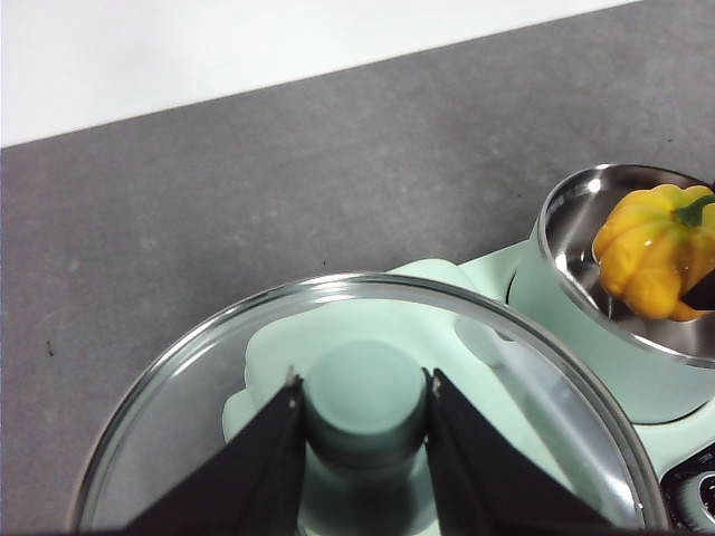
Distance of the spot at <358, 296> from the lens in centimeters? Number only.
19.1
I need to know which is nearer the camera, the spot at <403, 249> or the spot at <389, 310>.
spot at <389, 310>
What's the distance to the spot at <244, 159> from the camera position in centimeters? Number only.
55.0
